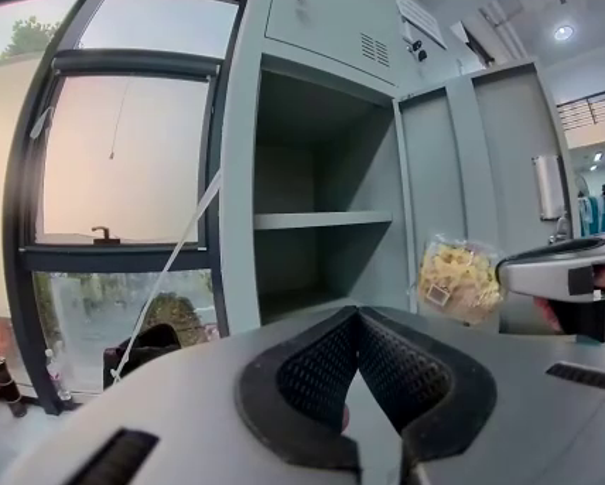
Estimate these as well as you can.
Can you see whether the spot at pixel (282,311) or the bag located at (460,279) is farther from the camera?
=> The spot at pixel (282,311)
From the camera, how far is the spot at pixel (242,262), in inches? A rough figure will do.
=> ~9 in
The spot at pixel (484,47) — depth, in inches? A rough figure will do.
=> ~86 in
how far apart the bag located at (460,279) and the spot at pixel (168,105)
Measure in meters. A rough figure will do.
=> ~1.11 m
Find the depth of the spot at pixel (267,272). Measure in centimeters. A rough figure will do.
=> ~65 cm
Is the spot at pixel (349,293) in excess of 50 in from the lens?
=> Nope
